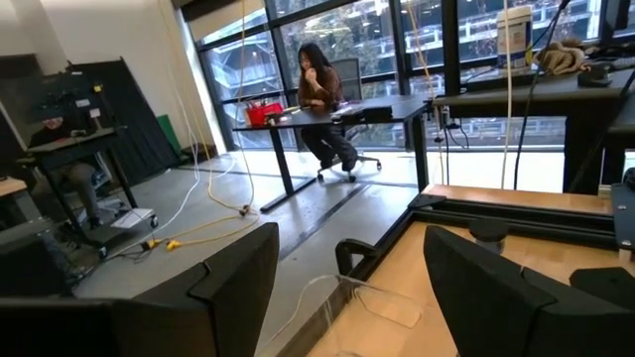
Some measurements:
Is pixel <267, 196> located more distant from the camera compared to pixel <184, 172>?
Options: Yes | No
No
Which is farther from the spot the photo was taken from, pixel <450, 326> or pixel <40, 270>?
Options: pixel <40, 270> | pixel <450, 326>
pixel <40, 270>
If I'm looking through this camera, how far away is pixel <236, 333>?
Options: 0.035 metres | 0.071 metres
0.071 metres
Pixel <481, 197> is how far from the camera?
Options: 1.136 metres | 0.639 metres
0.639 metres
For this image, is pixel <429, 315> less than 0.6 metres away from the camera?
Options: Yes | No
Yes
